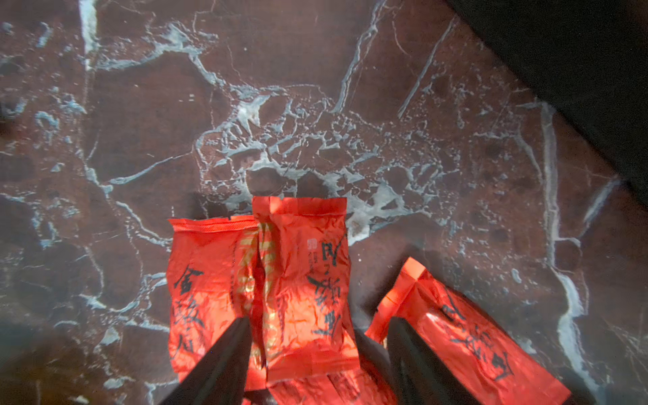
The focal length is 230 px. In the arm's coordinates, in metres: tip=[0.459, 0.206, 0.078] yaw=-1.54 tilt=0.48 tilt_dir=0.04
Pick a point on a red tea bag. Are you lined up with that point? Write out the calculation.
Red tea bag: at (309, 342)
Where the gripper would land: (319, 301)
Error right in the picture ≈ -0.005 m
Error up in the picture ≈ -0.023 m
Picture right, in the arm's axes = (cos(yaw), sin(yaw)) = (cos(-1.54), sin(-1.54)) = (0.031, -1.000)
Picture up, in the arm's axes = (-sin(yaw), cos(yaw)) = (1.000, 0.031)
Move = error right × picture right + error up × picture up = -0.005 × (0.031, -1.000) + (-0.023) × (1.000, 0.031) = (-0.023, 0.004) m
Target = tip + move = (0.459, 0.206) + (-0.023, 0.004) = (0.436, 0.210) m
Length of the move = √((-0.023)² + 0.004²) = 0.023 m
Lined up (within 0.02 m)? 0.023 ≥ 0.02, so no
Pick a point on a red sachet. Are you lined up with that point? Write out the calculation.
Red sachet: at (500, 374)
Where the gripper would land: (319, 301)
Error right in the picture ≈ 0.102 m
Error up in the picture ≈ -0.038 m
Picture right, in the arm's axes = (cos(yaw), sin(yaw)) = (cos(-1.54), sin(-1.54)) = (0.031, -1.000)
Picture up, in the arm's axes = (-sin(yaw), cos(yaw)) = (1.000, 0.031)
Move = error right × picture right + error up × picture up = 0.102 × (0.031, -1.000) + (-0.038) × (1.000, 0.031) = (-0.035, -0.103) m
Target = tip + move = (0.459, 0.206) + (-0.035, -0.103) = (0.424, 0.103) m
Length of the move = √((-0.035)² + (-0.103)²) = 0.109 m
Lined up (within 0.02 m)? 0.109 ≥ 0.02, so no
